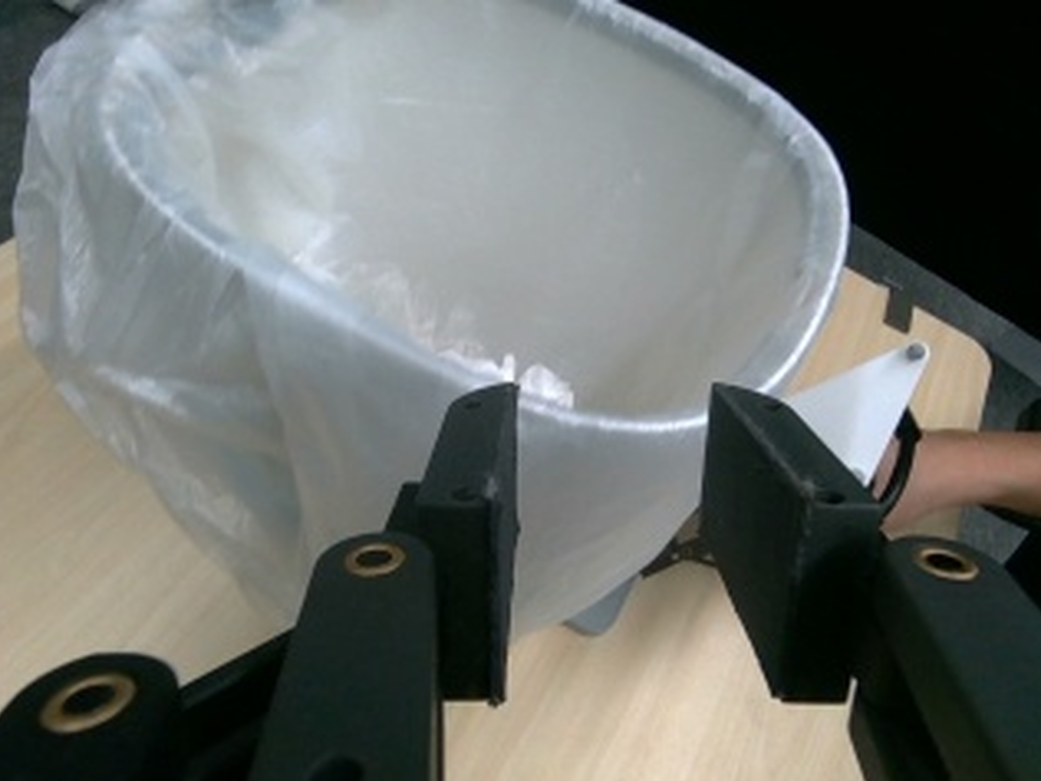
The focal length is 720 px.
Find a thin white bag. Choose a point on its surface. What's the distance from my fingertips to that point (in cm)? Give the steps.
Where the fingertips would meet: at (610, 443), depth ≈ 11.4 cm
Thin white bag: at (166, 327), depth ≈ 17.3 cm
Forward = object depth - fingertip depth = 17.3 - 11.4 = 5.9 cm
Right of the fingertips ≈ -10.3 cm
Down from the fingertips ≈ -2.4 cm
Distance = √(forward² + right² + down²) = √(5.9² + (-10.3)² + (-2.4)²) = 12.1 cm
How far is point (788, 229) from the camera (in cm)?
24.6
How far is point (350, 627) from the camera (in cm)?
6.1
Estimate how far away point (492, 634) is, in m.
0.078
